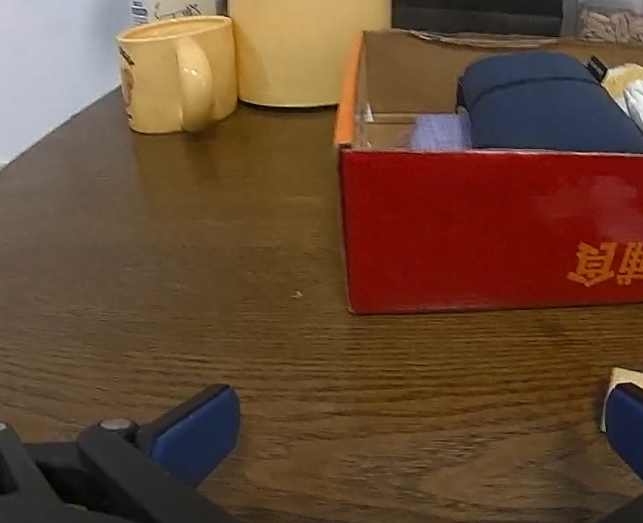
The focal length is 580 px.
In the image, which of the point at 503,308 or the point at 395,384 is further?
the point at 503,308

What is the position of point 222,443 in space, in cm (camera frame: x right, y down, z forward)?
(-2.5, 4.3, 13.3)

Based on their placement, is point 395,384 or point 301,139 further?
point 301,139

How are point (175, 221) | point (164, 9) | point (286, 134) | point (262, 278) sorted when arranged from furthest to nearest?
point (164, 9)
point (286, 134)
point (175, 221)
point (262, 278)

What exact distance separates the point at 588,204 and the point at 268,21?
0.317 metres

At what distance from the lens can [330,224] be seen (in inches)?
11.52

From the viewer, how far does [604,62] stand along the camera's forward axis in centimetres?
36.2

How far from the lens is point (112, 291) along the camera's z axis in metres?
0.257

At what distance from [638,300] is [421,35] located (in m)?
0.243

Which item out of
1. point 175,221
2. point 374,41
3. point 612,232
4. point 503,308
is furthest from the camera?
point 374,41

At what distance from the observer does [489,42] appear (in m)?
0.367

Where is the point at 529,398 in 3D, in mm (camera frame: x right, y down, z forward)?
(69, 47, 182)

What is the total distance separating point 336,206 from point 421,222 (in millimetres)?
114

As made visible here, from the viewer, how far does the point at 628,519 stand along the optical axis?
0.062 m

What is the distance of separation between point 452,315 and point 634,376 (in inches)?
3.05

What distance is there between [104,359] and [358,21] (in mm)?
330

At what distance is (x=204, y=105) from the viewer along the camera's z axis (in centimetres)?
38.3

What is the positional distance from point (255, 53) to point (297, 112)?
0.060 m

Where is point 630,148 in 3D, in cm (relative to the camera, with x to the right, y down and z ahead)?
(11.3, -4.2, 18.7)

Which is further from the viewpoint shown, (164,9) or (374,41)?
(164,9)

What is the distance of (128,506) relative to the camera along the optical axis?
78 millimetres

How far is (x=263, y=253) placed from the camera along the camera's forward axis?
0.274m

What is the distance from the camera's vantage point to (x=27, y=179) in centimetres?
38.3
